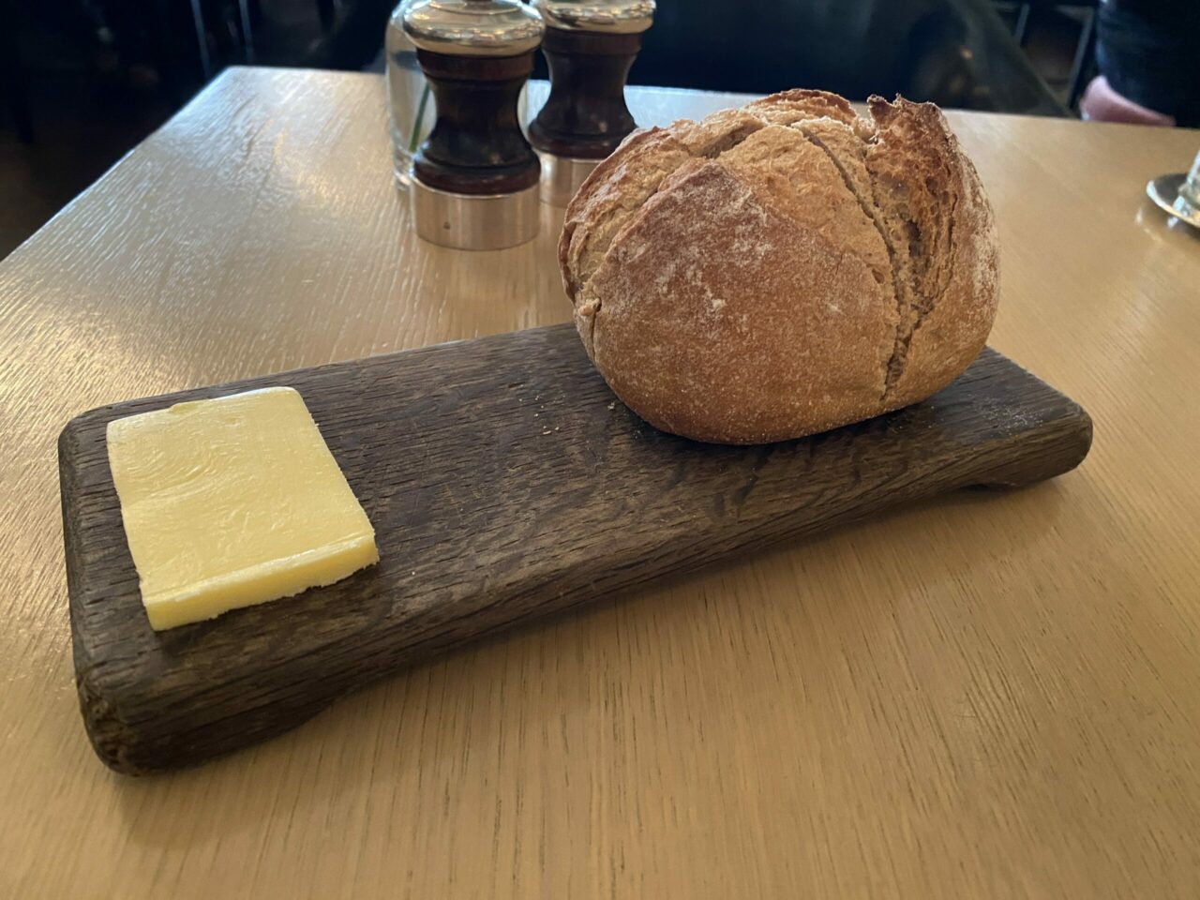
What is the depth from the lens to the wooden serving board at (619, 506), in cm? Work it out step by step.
Edge pixels: (70, 622), (1090, 416)
Physical size across the view ≈ 25.7 cm
Size in pixels = √((1090 − 70)² + (622 − 416)²) = 1041 px
Focal length ≈ 860 px
Depth = focal length × physical size / size in pixels = 860 × 25.7 / 1041 = 21.2 cm
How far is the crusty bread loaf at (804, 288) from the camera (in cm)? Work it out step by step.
Edge pixels: (558, 261), (997, 261)
Physical size across the view ≈ 11.5 cm
Size in pixels = 997 − 558 = 439 px
Depth = focal length × physical size / size in pixels = 860 × 11.5 / 439 = 22.5 cm
